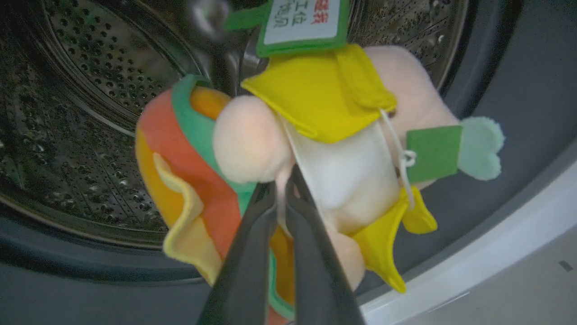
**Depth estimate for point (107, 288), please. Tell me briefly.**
Measured from the camera, point (107, 288) is 0.149m away.

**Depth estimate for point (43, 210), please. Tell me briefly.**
Measured from the camera, point (43, 210) is 0.146m away.

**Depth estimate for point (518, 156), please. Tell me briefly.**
Measured from the camera, point (518, 156) is 0.117m away.

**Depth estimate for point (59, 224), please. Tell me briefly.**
Measured from the camera, point (59, 224) is 0.151m away.

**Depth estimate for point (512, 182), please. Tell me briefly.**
Measured from the camera, point (512, 182) is 0.122m away.

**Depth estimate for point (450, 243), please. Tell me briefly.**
Measured from the camera, point (450, 243) is 0.153m away.

